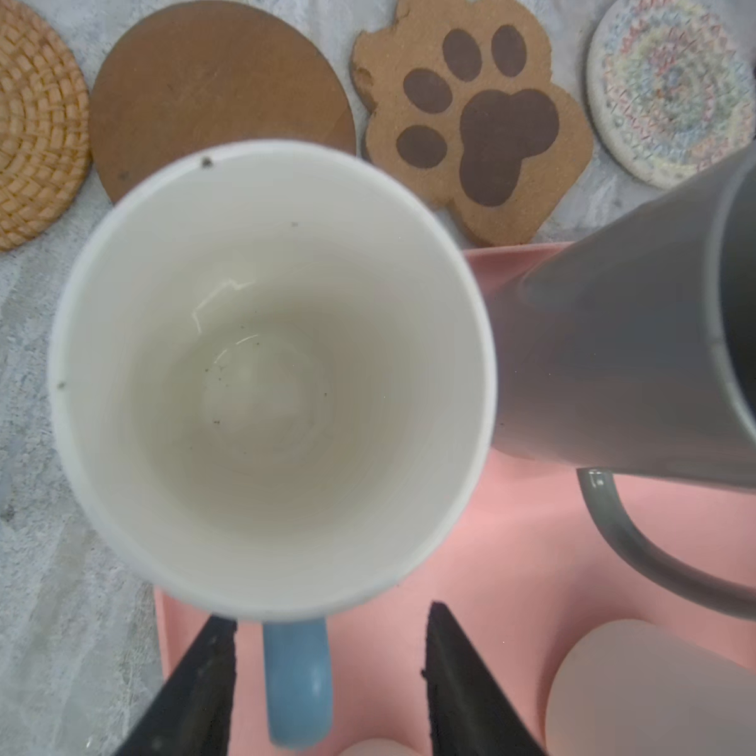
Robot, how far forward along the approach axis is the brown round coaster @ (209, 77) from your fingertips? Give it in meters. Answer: Approximately 0.152 m
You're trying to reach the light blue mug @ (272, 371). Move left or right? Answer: Left
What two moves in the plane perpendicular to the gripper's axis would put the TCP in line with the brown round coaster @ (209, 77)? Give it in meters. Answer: 0.045 m to the left; 0.117 m up
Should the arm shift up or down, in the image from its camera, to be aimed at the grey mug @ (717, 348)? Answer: Up
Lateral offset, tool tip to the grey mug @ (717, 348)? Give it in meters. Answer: 0.080 m to the right
